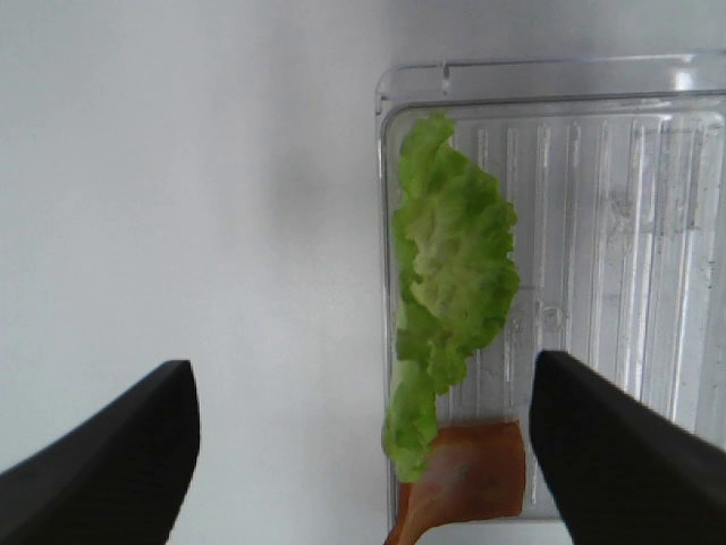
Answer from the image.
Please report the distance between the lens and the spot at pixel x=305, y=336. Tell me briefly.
About 231mm from the camera.
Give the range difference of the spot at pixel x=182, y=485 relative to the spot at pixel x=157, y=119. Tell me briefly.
That's about -103mm.
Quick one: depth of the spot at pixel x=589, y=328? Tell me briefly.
Estimated at 228mm.
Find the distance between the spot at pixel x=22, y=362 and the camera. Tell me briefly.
About 236mm.
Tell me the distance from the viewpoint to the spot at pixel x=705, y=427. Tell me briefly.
It's roughly 234mm from the lens.
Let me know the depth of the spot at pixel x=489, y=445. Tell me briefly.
Looks like 234mm.
